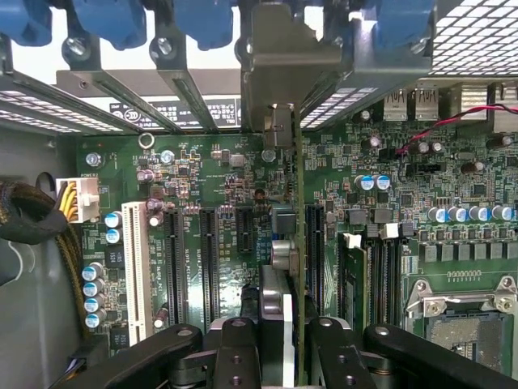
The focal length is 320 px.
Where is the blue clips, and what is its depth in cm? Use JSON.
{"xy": [203, 19], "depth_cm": 6.6}
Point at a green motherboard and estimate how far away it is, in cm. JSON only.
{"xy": [227, 186], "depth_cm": 18.5}
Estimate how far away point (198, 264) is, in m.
0.187
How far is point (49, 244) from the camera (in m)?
0.164
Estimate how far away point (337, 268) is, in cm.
19.2
